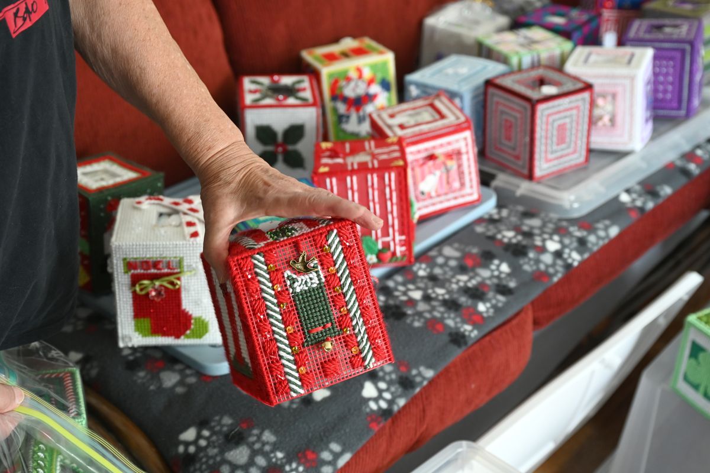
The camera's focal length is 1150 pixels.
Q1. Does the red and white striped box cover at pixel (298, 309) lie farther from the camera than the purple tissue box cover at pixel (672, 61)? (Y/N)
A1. N

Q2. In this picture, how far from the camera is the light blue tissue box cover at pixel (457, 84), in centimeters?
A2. ~154.6 cm

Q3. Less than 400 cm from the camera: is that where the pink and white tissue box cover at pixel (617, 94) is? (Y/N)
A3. Y

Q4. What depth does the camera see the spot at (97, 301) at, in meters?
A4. ~1.318 m

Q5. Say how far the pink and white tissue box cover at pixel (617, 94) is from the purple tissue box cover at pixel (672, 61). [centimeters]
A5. ~13.6 cm

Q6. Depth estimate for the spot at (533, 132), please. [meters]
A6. ~1.484 m

